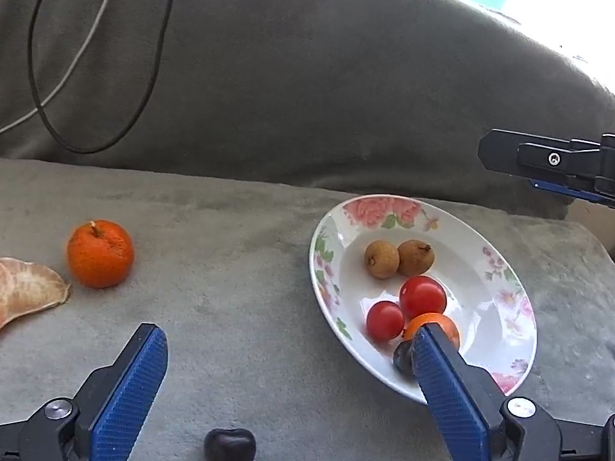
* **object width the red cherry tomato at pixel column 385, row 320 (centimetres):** 2.4
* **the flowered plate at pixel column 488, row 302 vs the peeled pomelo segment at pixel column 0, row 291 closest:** peeled pomelo segment
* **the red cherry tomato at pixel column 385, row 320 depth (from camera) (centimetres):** 22.9
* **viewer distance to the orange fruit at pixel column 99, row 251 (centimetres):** 20.5
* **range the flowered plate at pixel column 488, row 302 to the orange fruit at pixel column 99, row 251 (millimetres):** 275
